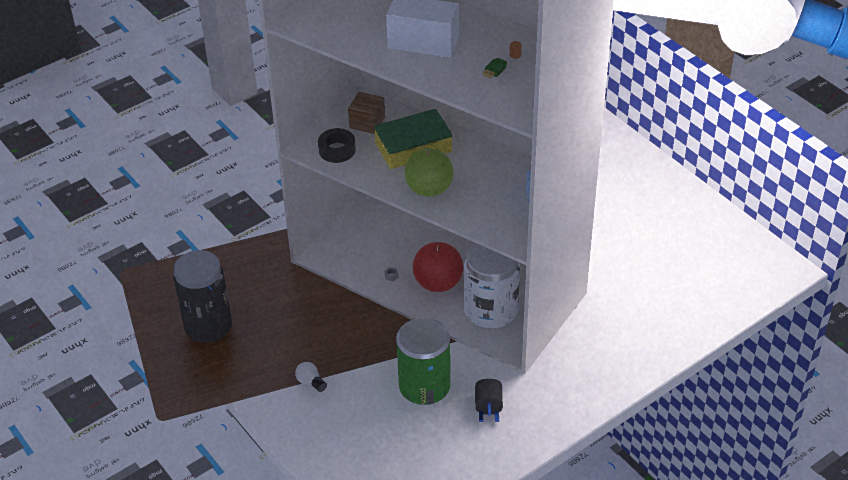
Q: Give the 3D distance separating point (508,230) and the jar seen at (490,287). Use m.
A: The distance separating point (508,230) and the jar seen at (490,287) is roughly 0.13 m.
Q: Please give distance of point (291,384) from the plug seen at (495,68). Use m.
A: The 3D distance between point (291,384) and the plug seen at (495,68) comes to 0.56 m.
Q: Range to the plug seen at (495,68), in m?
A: In this image, the depth of the plug seen at (495,68) is roughly 1.81 m.
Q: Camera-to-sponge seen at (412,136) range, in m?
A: From the lens, the sponge seen at (412,136) is about 2.02 m away.
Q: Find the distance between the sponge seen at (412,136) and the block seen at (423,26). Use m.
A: A string stretched from the sponge seen at (412,136) to the block seen at (423,26) would measure 0.24 m.
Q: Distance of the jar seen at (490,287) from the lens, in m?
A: Looking through the camera, the jar seen at (490,287) is about 2.03 m away.
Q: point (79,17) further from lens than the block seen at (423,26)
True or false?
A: True
